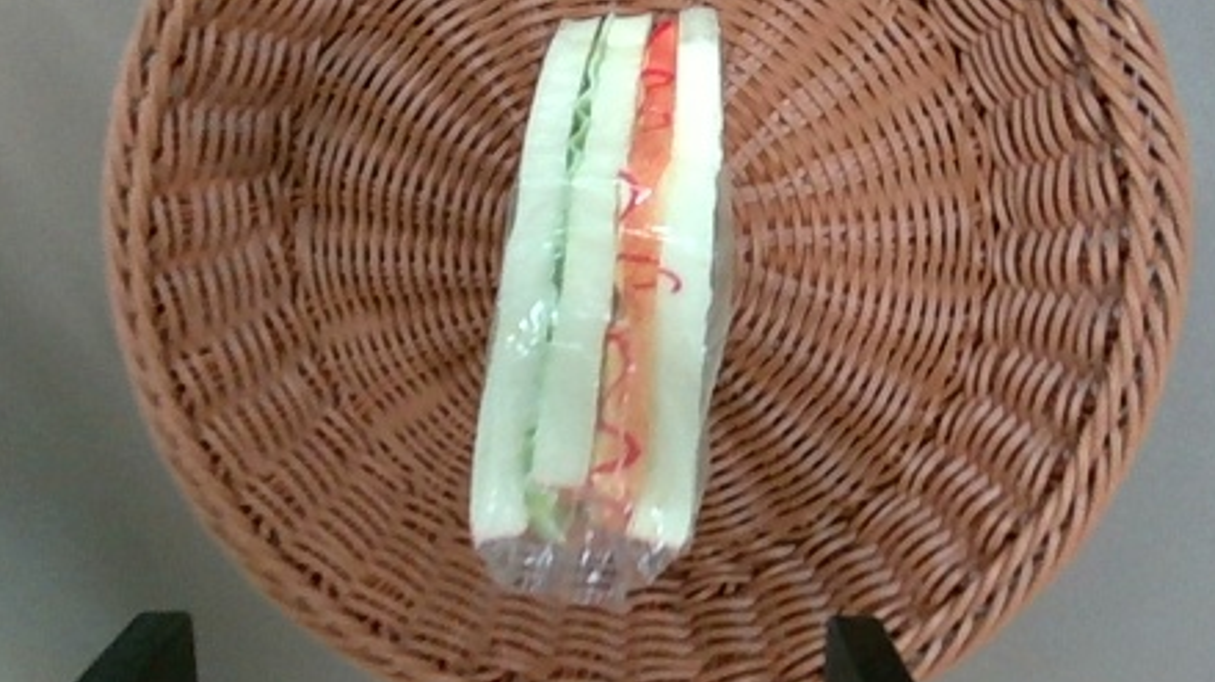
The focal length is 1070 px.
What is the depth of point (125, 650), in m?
0.132
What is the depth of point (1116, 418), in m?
0.278
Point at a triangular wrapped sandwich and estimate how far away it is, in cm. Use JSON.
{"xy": [606, 305], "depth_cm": 24.1}
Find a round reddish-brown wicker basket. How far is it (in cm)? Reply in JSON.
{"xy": [965, 109], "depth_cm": 30.9}
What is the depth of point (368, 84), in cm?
33.0
